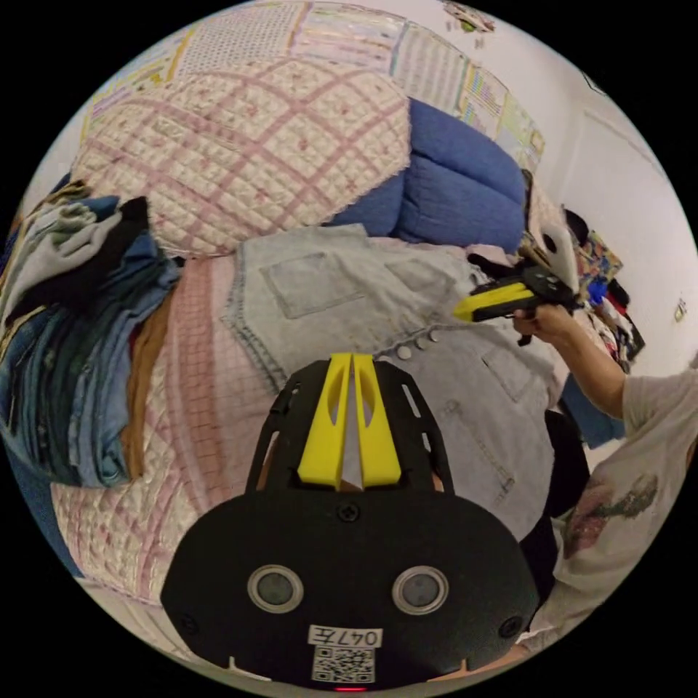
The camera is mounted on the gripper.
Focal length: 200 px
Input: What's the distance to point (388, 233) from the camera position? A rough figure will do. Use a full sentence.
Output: Along the camera's viewing axis, point (388, 233) is 81 cm out.
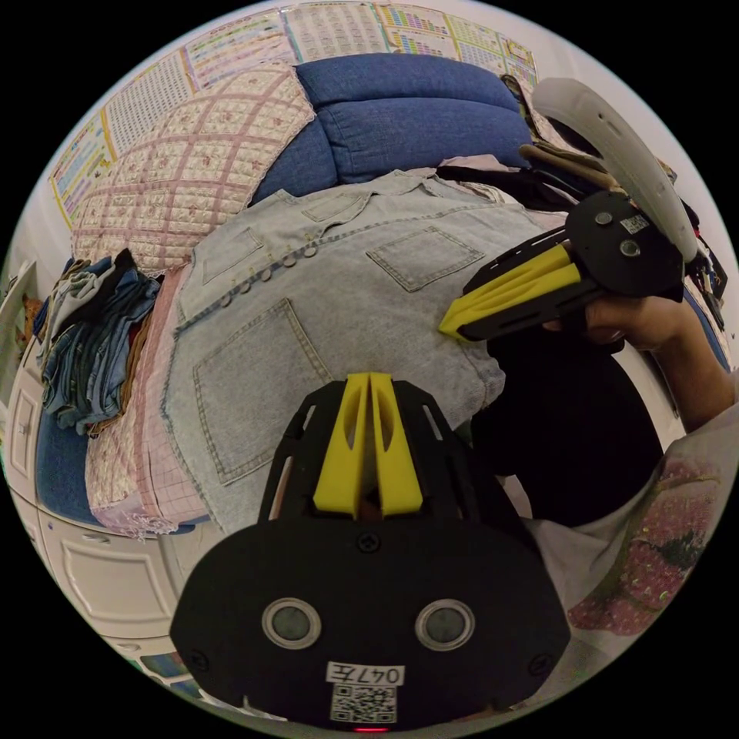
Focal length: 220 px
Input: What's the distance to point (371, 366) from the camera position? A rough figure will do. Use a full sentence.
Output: Along the camera's viewing axis, point (371, 366) is 27 cm out.
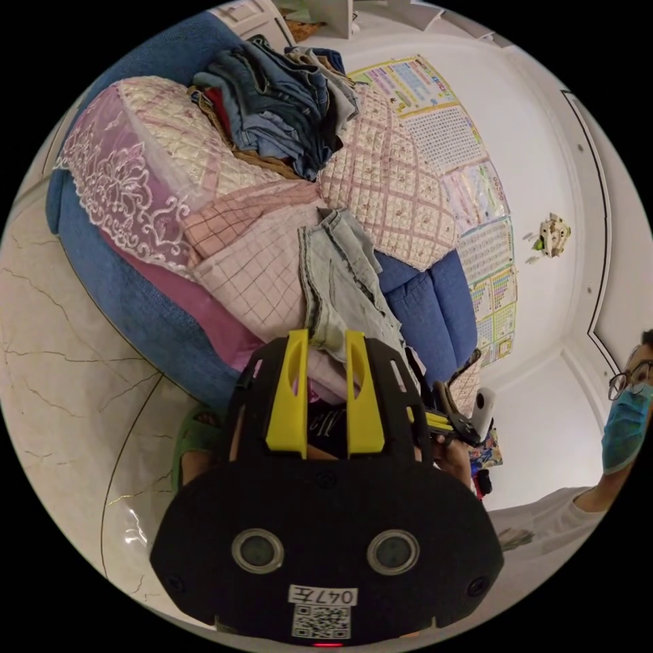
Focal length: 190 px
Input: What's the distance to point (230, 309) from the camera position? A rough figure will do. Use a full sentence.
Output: Along the camera's viewing axis, point (230, 309) is 23 cm out.
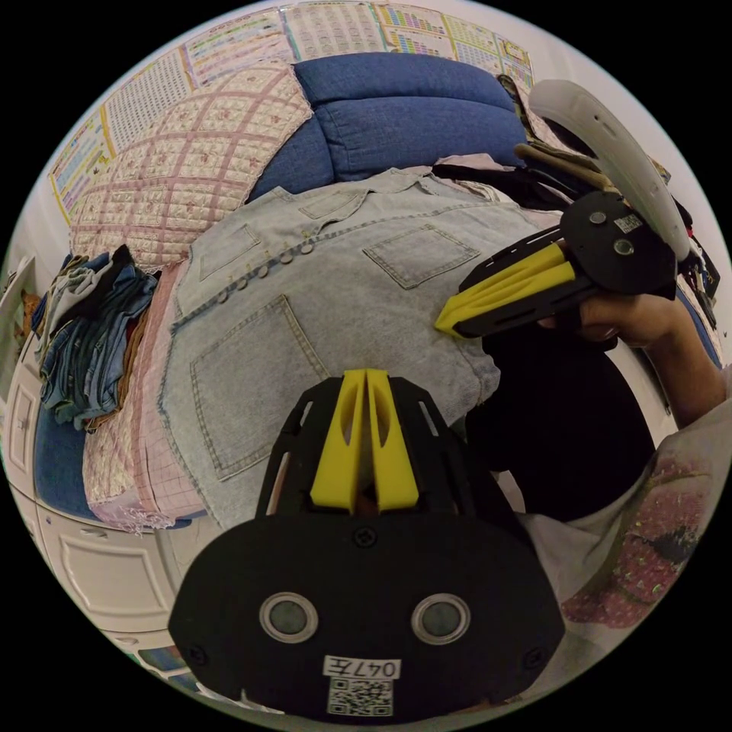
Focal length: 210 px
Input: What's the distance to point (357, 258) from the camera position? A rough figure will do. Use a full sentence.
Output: Along the camera's viewing axis, point (357, 258) is 38 cm out.
